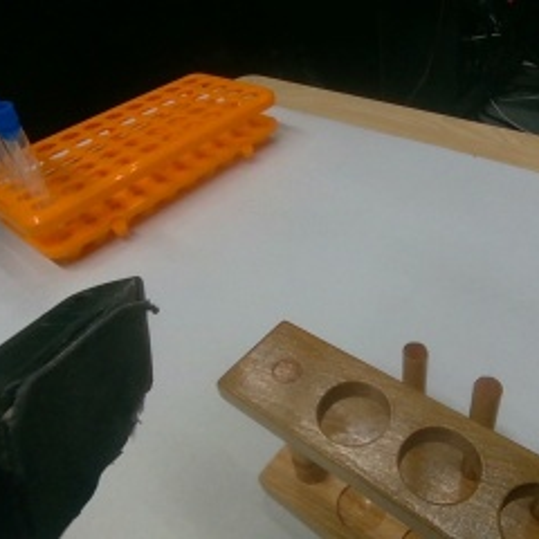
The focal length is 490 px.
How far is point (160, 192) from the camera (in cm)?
39.5
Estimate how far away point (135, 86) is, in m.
1.25
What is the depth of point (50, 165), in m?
0.39
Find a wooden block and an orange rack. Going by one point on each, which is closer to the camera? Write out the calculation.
Wooden block: pixel (454, 479), depth ≈ 13.3 cm
Orange rack: pixel (120, 162), depth ≈ 38.0 cm
Comparison: 13.3 < 38.0
Answer: wooden block
